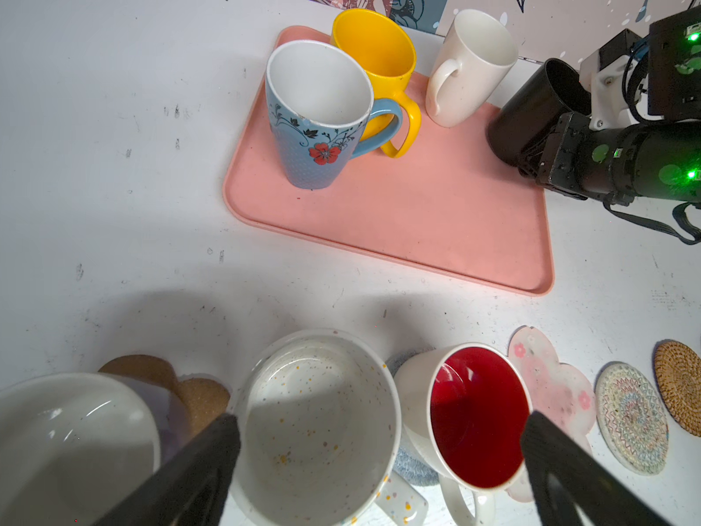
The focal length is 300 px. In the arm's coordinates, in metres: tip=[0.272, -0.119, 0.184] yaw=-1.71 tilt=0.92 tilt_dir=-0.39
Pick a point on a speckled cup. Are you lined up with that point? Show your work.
Speckled cup: pixel (315, 423)
Spot straight below the gripper: (314, 409)
Gap right in the image ≈ 0.001 m
Gap up in the image ≈ -0.009 m
Image right, in the arm's axes = (cos(yaw), sin(yaw)) = (cos(-1.71), sin(-1.71)) = (-0.139, -0.990)
Image up, in the arm's axes = (-sin(yaw), cos(yaw)) = (0.990, -0.139)
Move = gap right × image right + gap up × image up = 0.001 × (-0.139, -0.990) + (-0.009) × (0.990, -0.139) = (-0.009, 0.000) m
Goal = tip + move = (0.272, -0.119) + (-0.009, 0.000) = (0.263, -0.119) m
Length of the move = √((-0.009)² + 0.000²) = 0.009 m
Lined up (within 0.02 m)? 0.009 < 0.02, so yes
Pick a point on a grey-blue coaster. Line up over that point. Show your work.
Grey-blue coaster: pixel (408, 465)
Spot straight below the gripper: (314, 409)
Gap right in the image ≈ 0.083 m
Gap up in the image ≈ -0.041 m
Image right, in the arm's axes = (cos(yaw), sin(yaw)) = (cos(-1.71), sin(-1.71)) = (-0.139, -0.990)
Image up, in the arm's axes = (-sin(yaw), cos(yaw)) = (0.990, -0.139)
Move = gap right × image right + gap up × image up = 0.083 × (-0.139, -0.990) + (-0.041) × (0.990, -0.139) = (-0.052, -0.076) m
Goal = tip + move = (0.272, -0.119) + (-0.052, -0.076) = (0.220, -0.195) m
Length of the move = √((-0.052)² + (-0.076)²) = 0.092 m
Already lined up (within 0.02 m)? 0.092 ≥ 0.02, so no
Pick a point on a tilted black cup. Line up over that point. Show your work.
Tilted black cup: pixel (528, 114)
Spot straight below the gripper: (314, 409)
Gap right in the image ≈ 0.220 m
Gap up in the image ≈ 0.294 m
Image right, in the arm's axes = (cos(yaw), sin(yaw)) = (cos(-1.71), sin(-1.71)) = (-0.139, -0.990)
Image up, in the arm's axes = (-sin(yaw), cos(yaw)) = (0.990, -0.139)
Move = gap right × image right + gap up × image up = 0.220 × (-0.139, -0.990) + 0.294 × (0.990, -0.139) = (0.260, -0.259) m
Goal = tip + move = (0.272, -0.119) + (0.260, -0.259) = (0.532, -0.378) m
Length of the move = √(0.260² + (-0.259)²) = 0.367 m
Already lined up (within 0.02 m)? 0.367 ≥ 0.02, so no
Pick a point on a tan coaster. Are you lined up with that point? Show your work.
Tan coaster: pixel (192, 396)
Spot straight below the gripper: (314, 409)
Gap right in the image ≈ -0.088 m
Gap up in the image ≈ 0.010 m
Image right, in the arm's axes = (cos(yaw), sin(yaw)) = (cos(-1.71), sin(-1.71)) = (-0.139, -0.990)
Image up, in the arm's axes = (-sin(yaw), cos(yaw)) = (0.990, -0.139)
Move = gap right × image right + gap up × image up = -0.088 × (-0.139, -0.990) + 0.010 × (0.990, -0.139) = (0.022, 0.086) m
Goal = tip + move = (0.272, -0.119) + (0.022, 0.086) = (0.294, -0.033) m
Length of the move = √(0.022² + 0.086²) = 0.089 m
Lined up (within 0.02 m)? 0.089 ≥ 0.02, so no
